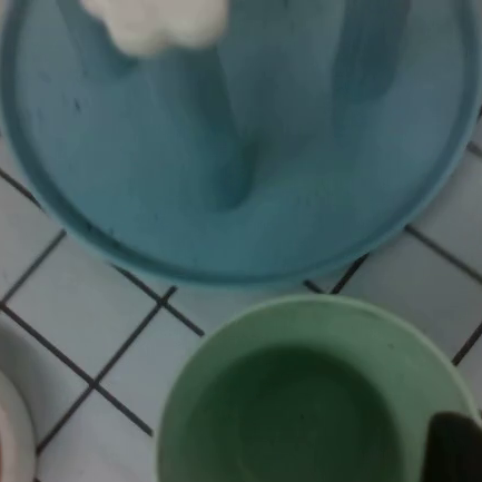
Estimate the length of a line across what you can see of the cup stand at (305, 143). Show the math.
Physical size: about 17.9 cm
Edges: (9, 143), (466, 143)
Size in the image = 466 - 9 = 457 px
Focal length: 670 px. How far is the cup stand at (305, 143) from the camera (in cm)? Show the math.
Depth = focal length * physical size / size in the image = 670 * 17.9 / 457 = 26.2 cm
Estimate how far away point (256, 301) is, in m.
0.258
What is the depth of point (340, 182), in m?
0.261
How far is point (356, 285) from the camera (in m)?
0.255
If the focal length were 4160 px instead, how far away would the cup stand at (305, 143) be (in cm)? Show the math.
Depth = focal length * physical size / size in the image = 4160 * 17.9 / 457 = 162.9 cm
